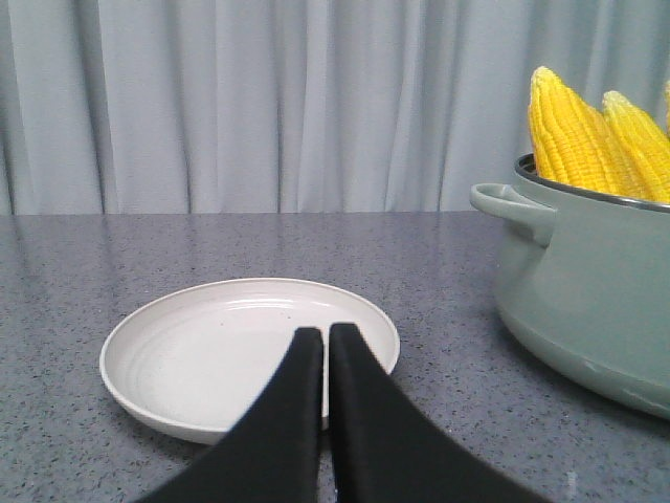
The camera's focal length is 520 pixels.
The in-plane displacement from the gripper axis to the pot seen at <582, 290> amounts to 15.4 cm right and 7.4 cm down.
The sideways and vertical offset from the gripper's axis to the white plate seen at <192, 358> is 8.7 cm left and 14.4 cm down.
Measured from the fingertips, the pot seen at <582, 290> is 24.1 cm away.
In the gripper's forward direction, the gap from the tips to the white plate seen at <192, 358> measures 20.4 cm.
